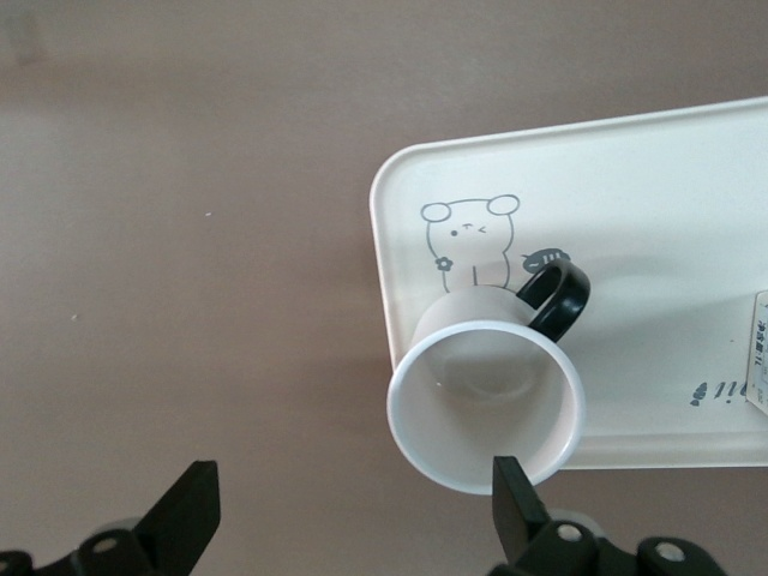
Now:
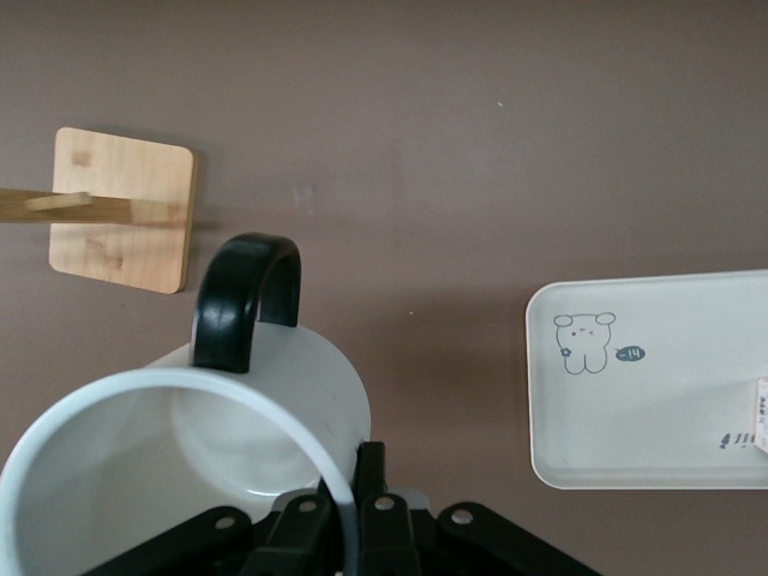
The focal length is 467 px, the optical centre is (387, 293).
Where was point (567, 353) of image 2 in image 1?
[445, 265]
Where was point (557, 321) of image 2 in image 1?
[426, 213]
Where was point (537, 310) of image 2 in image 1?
[389, 195]
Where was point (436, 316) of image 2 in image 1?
[244, 216]
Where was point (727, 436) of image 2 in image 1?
[703, 386]
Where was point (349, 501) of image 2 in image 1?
on the gripper
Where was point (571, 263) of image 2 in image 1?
[443, 113]
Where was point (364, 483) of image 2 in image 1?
on the gripper
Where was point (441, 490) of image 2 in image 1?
[286, 470]
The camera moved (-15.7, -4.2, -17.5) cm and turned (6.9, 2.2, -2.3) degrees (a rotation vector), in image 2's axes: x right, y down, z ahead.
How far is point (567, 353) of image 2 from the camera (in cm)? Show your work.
In image 1: (445, 265)
Lens distortion: small
Corrected for the turn = (445, 265) rotated by (-6.9, -2.2, 2.3) degrees = (427, 323)
Disparity in x = 427 - 567 = -140 px
Pixels from centre = 427 - 387 = 40 px
Depth = (focal length * move right - pixels from centre * move ahead) / disparity = (467 * (-15.7) - 40 * (-17.5)) / (-140) = (-7331.9 - (-700)) / (-140) = -6631.9 / (-140) = 47.4 cm
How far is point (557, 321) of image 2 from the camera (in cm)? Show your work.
In image 1: (426, 213)
Lens distortion: small
Corrected for the turn = (426, 213) rotated by (-6.9, -2.2, 2.3) degrees = (410, 271)
Disparity in x = 410 - 557 = -147 px
Pixels from centre = 410 - 387 = 23 px
Depth = (focal length * move right - pixels from centre * move ahead) / disparity = (467 * (-15.7) - 23 * (-17.5)) / (-147) = (-7331.9 - (-402.5)) / (-147) = -6929.4 / (-147) = 47.1 cm
